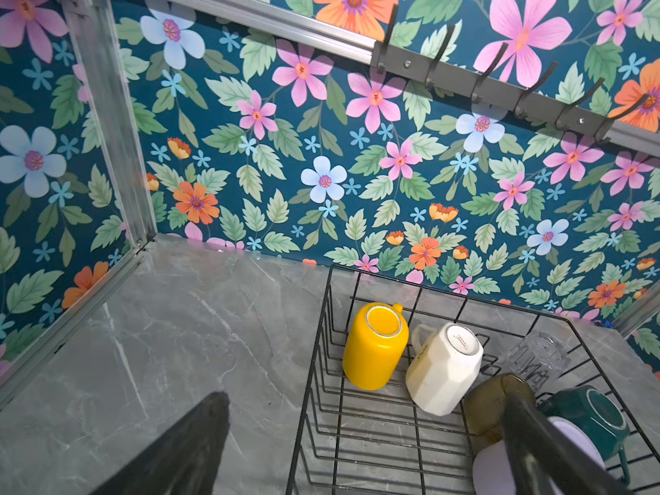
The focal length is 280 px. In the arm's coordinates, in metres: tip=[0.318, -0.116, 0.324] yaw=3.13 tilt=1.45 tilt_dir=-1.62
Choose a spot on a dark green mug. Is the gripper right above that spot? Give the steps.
Dark green mug: pixel (580, 404)
Spot straight below the gripper: below the picture
Offset right in the picture: about 0.331 m
Offset up in the picture: about 0.131 m
Picture right, in the arm's axes = (cos(yaw), sin(yaw)) = (cos(3.13), sin(3.13)) = (-1.000, 0.012)
Picture up, in the arm's axes = (-sin(yaw), cos(yaw)) = (-0.012, -1.000)
Move = offset right * picture right + offset up * picture up = 0.331 * (-1.000, 0.012) + 0.131 * (-0.012, -1.000) = (-0.333, -0.127) m
Goal = tip + move = (0.318, -0.116) + (-0.333, -0.127) = (-0.015, -0.243) m
Distance to move = sqrt((-0.333)^2 + (-0.127)^2) = 0.356 m
Lined up (within 0.02 m)? 0.356 >= 0.02, so no
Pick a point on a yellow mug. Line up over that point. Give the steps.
Yellow mug: pixel (377, 341)
Spot straight below the gripper: below the picture
Offset right in the picture: about 0.071 m
Offset up in the picture: about 0.185 m
Picture right, in the arm's axes = (cos(yaw), sin(yaw)) = (cos(3.13), sin(3.13)) = (-1.000, 0.012)
Picture up, in the arm's axes = (-sin(yaw), cos(yaw)) = (-0.012, -1.000)
Move = offset right * picture right + offset up * picture up = 0.071 * (-1.000, 0.012) + 0.185 * (-0.012, -1.000) = (-0.073, -0.184) m
Goal = tip + move = (0.318, -0.116) + (-0.073, -0.184) = (0.245, -0.300) m
Distance to move = sqrt((-0.073)^2 + (-0.184)^2) = 0.198 m
Already lined up (within 0.02 m)? 0.198 >= 0.02, so no
